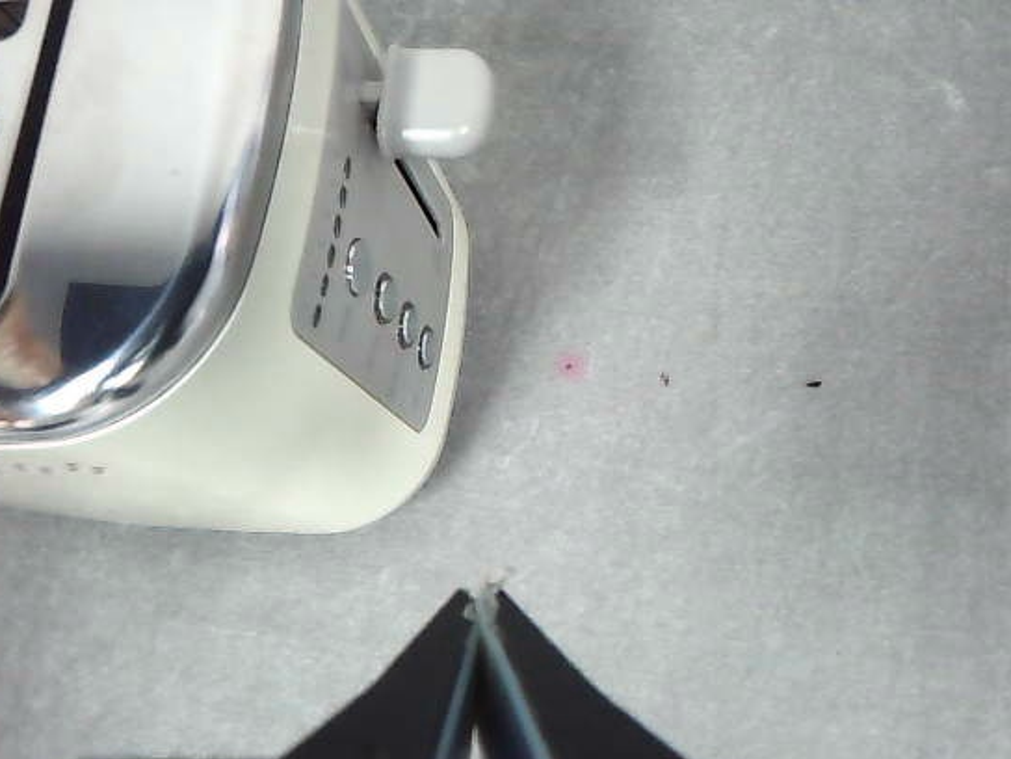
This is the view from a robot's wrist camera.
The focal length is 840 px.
(1) How wide must the gripper open to fit around the lever @ (428, 103), in centimeters?
Solution: Around 2.9 centimeters.
(2) How far away does the lever @ (428, 103) sit from the point where this was shot, in centimeters?
Solution: Around 21.1 centimeters.
